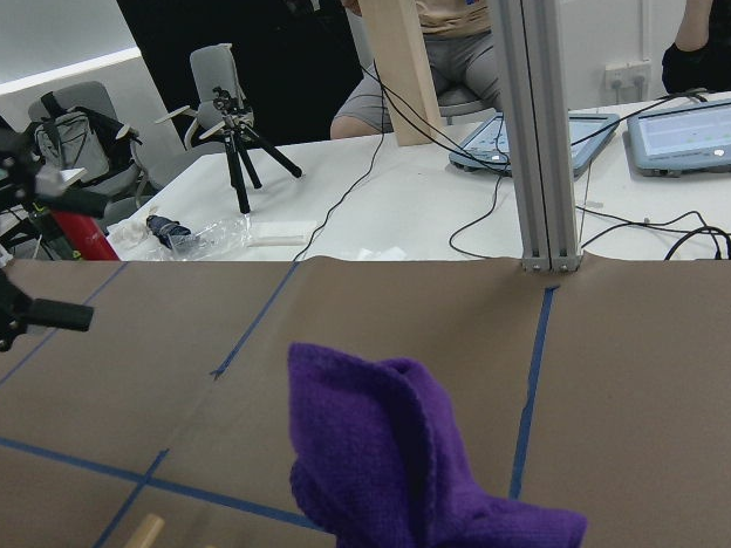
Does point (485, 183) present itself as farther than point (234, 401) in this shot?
Yes

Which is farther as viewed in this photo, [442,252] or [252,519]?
[442,252]

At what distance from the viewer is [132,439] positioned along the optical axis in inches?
26.32

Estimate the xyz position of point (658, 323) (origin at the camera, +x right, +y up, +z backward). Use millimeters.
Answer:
(312, -53, -577)

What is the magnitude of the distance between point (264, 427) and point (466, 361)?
0.244m

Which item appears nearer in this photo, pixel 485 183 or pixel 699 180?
pixel 699 180

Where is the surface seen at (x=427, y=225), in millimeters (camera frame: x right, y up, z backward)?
(120, 95, -1055)

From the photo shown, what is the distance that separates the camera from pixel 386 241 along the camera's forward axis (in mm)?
1052

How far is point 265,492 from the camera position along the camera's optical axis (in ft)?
1.814

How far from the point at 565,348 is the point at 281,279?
0.446 metres

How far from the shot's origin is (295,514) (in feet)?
1.716

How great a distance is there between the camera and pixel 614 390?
0.529 meters

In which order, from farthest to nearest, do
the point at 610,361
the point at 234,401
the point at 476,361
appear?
the point at 234,401 > the point at 476,361 > the point at 610,361

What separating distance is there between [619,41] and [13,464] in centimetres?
242.5

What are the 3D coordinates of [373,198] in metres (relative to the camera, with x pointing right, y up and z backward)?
(0.017, 0.168, -1.202)

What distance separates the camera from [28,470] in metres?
0.678

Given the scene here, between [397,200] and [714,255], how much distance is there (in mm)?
598

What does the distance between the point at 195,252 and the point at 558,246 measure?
827 mm

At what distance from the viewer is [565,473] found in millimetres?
478

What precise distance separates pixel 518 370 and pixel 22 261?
1143 mm

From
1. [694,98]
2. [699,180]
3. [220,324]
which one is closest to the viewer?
[220,324]

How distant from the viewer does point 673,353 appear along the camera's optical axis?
1.784 feet

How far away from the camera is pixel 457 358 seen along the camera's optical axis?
0.620 m
